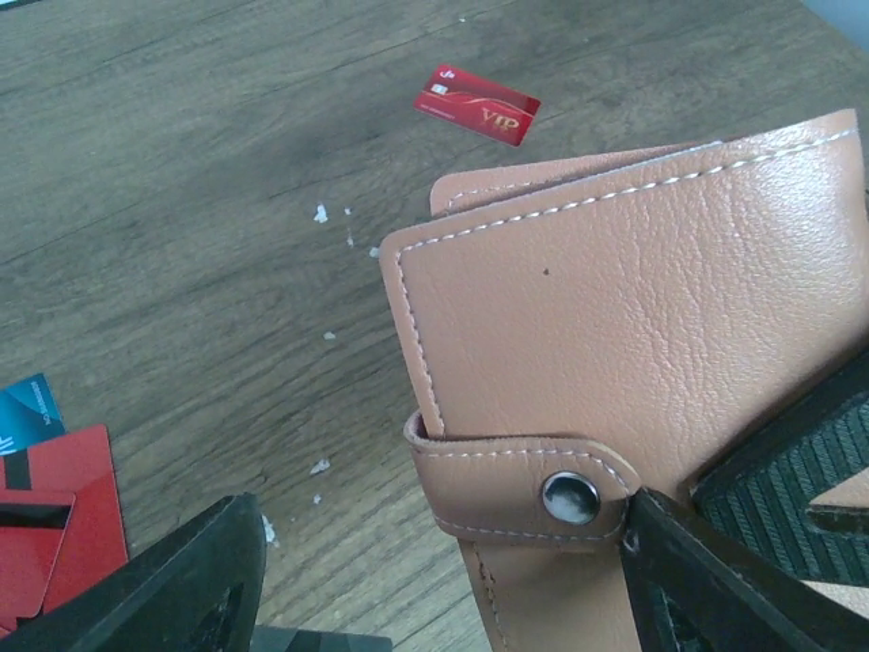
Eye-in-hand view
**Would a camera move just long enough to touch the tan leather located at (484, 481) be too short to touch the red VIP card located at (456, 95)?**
yes

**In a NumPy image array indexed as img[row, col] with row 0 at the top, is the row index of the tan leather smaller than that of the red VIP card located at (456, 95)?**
no

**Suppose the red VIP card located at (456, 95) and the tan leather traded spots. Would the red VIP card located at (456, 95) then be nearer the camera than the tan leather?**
yes

